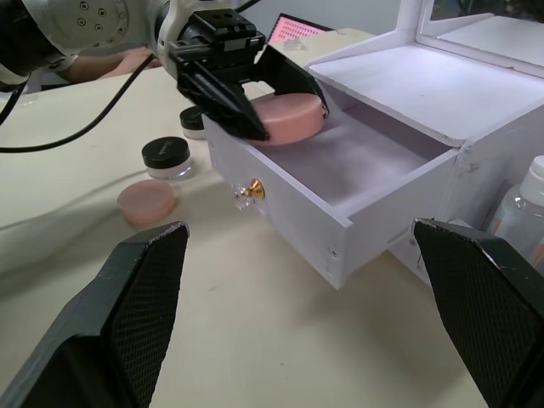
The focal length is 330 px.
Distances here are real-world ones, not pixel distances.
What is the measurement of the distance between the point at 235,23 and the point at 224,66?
1.15 inches

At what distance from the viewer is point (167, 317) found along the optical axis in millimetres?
81

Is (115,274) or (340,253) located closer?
(115,274)

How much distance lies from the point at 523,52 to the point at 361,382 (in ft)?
0.908

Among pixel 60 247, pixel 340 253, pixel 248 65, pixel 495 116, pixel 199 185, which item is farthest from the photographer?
pixel 199 185

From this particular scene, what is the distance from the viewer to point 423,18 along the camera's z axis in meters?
0.314

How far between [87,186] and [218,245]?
179 mm

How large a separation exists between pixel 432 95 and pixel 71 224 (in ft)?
1.080

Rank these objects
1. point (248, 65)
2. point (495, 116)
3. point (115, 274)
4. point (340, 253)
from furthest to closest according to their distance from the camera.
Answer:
point (248, 65)
point (495, 116)
point (340, 253)
point (115, 274)

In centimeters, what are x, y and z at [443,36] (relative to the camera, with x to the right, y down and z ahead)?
(16.8, -15.9, 32.5)

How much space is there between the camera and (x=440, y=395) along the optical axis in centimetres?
19.3

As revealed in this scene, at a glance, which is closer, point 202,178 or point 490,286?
point 490,286

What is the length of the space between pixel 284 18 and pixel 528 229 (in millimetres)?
1204

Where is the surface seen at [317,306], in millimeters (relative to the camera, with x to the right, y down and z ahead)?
(33, 78, 242)

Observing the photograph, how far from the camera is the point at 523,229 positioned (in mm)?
185

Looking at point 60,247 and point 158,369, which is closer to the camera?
point 158,369

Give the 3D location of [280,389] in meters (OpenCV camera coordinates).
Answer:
(0.005, 0.115, 0.199)

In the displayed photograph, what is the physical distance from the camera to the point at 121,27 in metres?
0.241

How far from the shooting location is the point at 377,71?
0.264 meters

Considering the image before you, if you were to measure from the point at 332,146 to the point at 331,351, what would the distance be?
0.490 feet

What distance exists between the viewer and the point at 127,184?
367 millimetres

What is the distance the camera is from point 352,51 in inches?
11.66

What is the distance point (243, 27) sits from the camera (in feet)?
0.750
